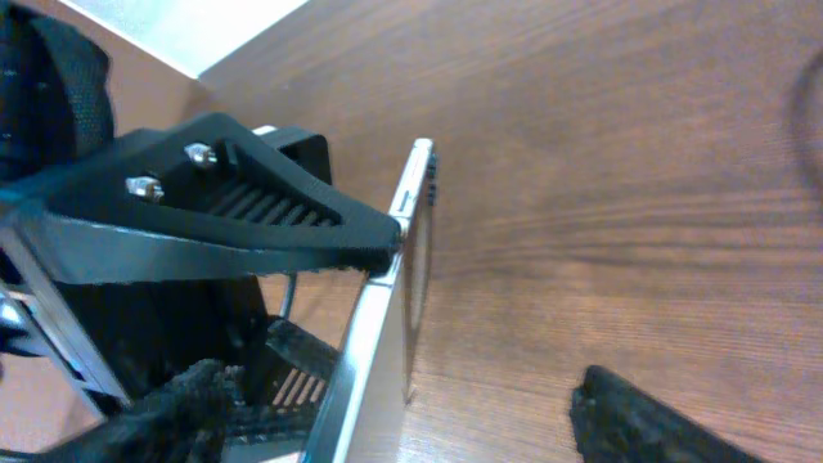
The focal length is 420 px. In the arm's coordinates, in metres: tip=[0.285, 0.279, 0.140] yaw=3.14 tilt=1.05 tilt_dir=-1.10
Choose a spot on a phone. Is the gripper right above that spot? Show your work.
Phone: pixel (379, 320)
Going straight down, the gripper lands at: (407, 383)
Gap right in the picture ≈ 0.002 m
Gap up in the picture ≈ 0.012 m
Picture right, in the arm's axes = (cos(yaw), sin(yaw)) = (cos(3.14), sin(3.14)) = (-1.000, 0.002)
Picture up, in the arm's axes = (-sin(yaw), cos(yaw)) = (-0.002, -1.000)
Move = gap right × picture right + gap up × picture up = 0.002 × (-1.000, 0.002) + 0.012 × (-0.002, -1.000) = (-0.002, -0.012) m
New position = tip + move = (0.285, 0.279) + (-0.002, -0.012) = (0.283, 0.267) m
Length of the move = √((-0.002)² + (-0.012)²) = 0.012 m
Lined up (within 0.02 m)? 0.012 < 0.02, so yes
